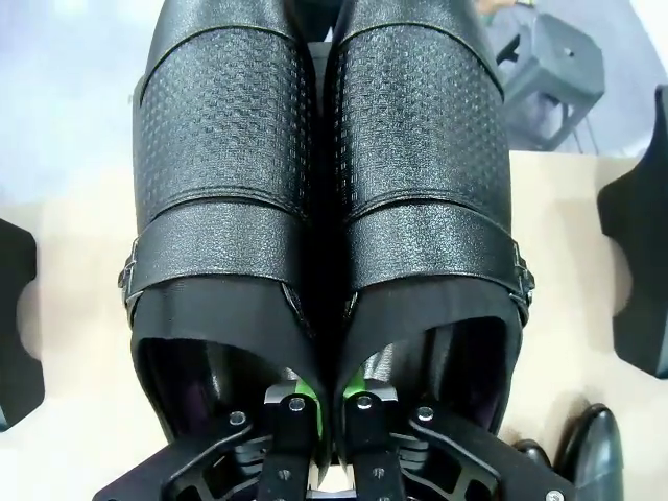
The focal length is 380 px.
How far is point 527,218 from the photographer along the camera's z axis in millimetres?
303

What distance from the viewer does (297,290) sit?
10.6 cm

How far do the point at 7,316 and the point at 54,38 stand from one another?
1.73 metres

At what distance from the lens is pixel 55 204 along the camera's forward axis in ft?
0.97

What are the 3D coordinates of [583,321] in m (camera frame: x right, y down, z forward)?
(0.233, 0.060, 0.292)

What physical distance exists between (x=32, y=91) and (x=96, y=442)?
162.2 cm

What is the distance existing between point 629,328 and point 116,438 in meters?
0.48

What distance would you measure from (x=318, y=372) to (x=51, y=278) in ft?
1.04

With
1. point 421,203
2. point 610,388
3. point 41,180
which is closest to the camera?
point 421,203

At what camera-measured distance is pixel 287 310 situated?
0.337ft

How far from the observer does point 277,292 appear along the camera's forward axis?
0.336ft

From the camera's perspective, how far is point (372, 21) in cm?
11.8

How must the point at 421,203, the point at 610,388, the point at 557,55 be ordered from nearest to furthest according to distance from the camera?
1. the point at 421,203
2. the point at 610,388
3. the point at 557,55

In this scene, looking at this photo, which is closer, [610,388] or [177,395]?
[177,395]

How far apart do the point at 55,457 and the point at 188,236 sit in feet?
1.15

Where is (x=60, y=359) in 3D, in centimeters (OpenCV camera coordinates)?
(-25.2, 9.5, 27.7)

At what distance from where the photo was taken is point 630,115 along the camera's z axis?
118.2 cm

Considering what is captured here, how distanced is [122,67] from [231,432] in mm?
1511

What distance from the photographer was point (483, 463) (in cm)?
7.7

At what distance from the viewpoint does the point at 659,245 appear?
229 mm

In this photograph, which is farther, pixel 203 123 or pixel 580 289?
pixel 580 289

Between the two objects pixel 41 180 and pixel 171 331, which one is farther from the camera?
pixel 41 180

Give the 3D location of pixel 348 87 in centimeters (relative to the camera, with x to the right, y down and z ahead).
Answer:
(0.6, -5.9, 12.2)
